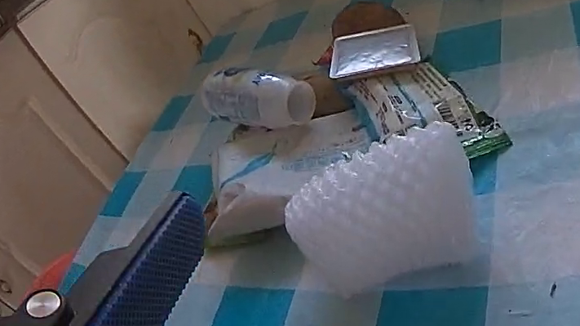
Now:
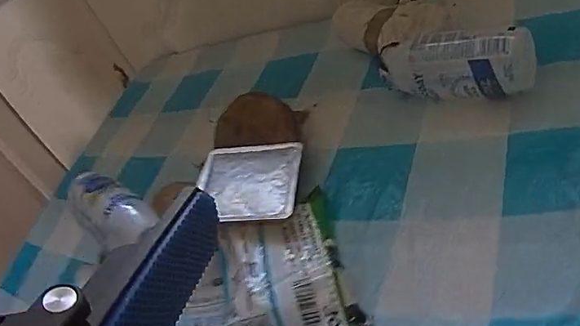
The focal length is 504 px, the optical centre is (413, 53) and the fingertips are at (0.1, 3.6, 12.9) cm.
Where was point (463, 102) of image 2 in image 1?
out of view
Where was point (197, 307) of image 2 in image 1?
[341, 148]
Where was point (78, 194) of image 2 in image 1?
[219, 80]
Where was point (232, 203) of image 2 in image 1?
[365, 64]
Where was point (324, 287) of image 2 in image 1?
[456, 103]
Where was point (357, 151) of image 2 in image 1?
[453, 32]
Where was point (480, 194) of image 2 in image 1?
[559, 38]
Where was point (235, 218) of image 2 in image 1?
[369, 73]
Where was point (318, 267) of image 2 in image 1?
[448, 93]
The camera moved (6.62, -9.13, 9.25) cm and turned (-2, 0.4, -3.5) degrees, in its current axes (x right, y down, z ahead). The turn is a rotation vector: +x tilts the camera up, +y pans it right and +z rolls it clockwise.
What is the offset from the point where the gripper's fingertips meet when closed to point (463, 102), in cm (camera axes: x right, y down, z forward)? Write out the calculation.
In image 1: out of view, so can't triangulate
Depth ≈ 31.8 cm
Right of the camera = (x - centre x) · depth / focal length = (463 - 413) · 31.8 / 504 = 3.2 cm
Down from the camera = (y - centre y) · depth / focal length = (102 - 53) · 31.8 / 504 = 3.1 cm
Offset = (right, down, depth) - fingertips = (3.2, 3.1, 31.8) - (0.1, 3.6, 12.9) = (3.1, -0.5, 18.9) cm
Would closing now pinch that exact spot? no
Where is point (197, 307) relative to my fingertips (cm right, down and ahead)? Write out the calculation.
In image 1: (341, 148)
Lens distortion: too large to triangulate
Depth ≈ 23.2 cm
Right of the camera ≈ -11.9 cm
Down from the camera ≈ 13.9 cm
Offset = (right, down, depth) - fingertips = (-11.9, 13.9, 23.2) - (0.1, 3.6, 12.9) = (-12.0, 10.3, 10.3) cm
Would closing now pinch that exact spot? no
